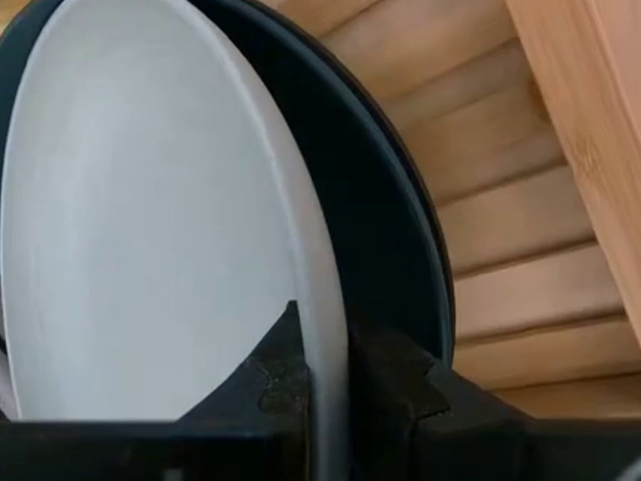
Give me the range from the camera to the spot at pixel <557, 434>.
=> ~1.5 inches
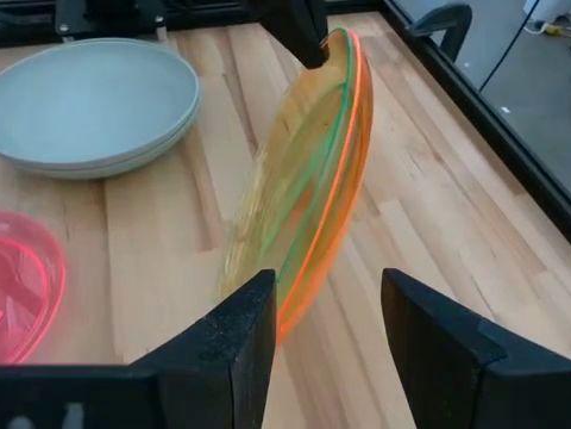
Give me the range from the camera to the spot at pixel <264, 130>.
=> ~15.8 inches
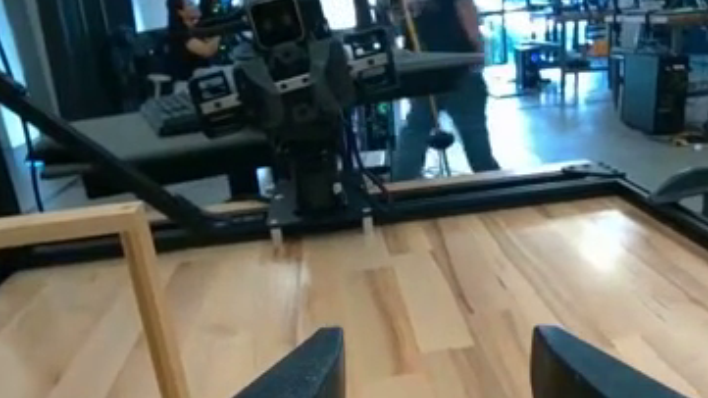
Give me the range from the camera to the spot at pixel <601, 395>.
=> ~3.0 inches
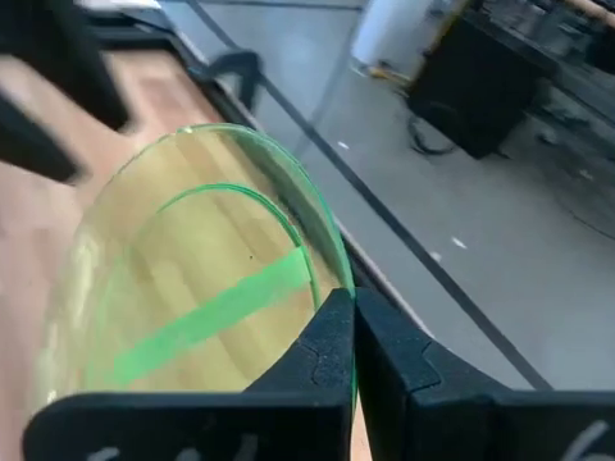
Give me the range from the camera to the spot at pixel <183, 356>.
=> ~6.5 inches
